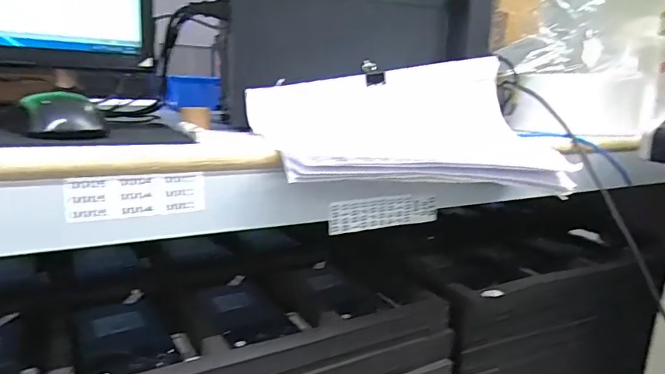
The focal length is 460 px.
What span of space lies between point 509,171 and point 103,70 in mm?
544

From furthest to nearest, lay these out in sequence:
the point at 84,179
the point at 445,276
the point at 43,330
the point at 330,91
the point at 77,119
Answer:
1. the point at 445,276
2. the point at 330,91
3. the point at 43,330
4. the point at 77,119
5. the point at 84,179

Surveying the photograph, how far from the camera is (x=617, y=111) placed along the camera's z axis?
0.66 m

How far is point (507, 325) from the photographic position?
1.781ft

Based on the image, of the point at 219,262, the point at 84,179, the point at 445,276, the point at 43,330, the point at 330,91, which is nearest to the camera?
the point at 84,179

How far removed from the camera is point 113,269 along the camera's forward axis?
0.61 m

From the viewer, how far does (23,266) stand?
0.59m

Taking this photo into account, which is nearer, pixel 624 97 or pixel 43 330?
pixel 43 330

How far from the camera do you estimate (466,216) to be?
0.86 m

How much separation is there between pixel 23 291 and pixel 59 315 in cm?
10.1

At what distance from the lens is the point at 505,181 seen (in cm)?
42.0

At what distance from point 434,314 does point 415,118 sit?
21.9cm

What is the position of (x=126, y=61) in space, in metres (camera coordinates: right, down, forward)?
(-0.282, -0.171, 0.634)

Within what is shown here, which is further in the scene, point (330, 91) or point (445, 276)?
point (445, 276)

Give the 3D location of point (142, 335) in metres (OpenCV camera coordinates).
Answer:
(-0.176, 0.138, 0.430)

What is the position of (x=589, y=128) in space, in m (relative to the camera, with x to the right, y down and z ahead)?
(0.348, -0.078, 0.626)

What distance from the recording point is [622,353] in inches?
21.85

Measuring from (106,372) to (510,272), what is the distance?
47.7 centimetres

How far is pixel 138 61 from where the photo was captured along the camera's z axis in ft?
2.08

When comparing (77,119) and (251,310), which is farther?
(251,310)

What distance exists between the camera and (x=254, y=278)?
581 millimetres

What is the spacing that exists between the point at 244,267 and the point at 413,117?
0.29 meters

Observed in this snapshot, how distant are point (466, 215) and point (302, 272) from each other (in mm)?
392
